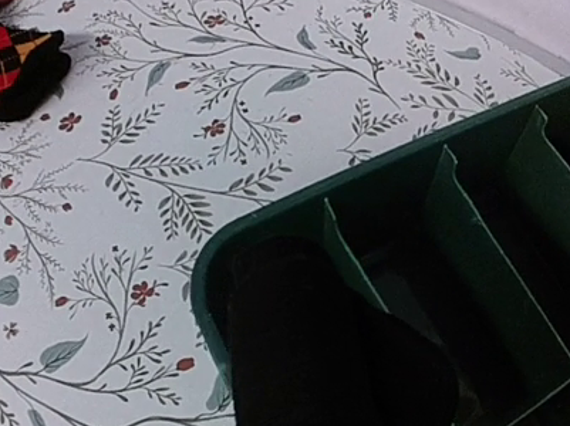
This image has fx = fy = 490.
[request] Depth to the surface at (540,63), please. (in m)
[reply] 0.331
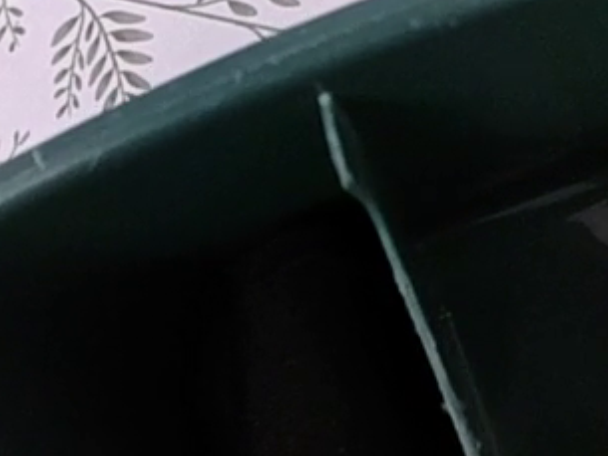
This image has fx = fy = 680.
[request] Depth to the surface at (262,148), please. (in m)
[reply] 0.072
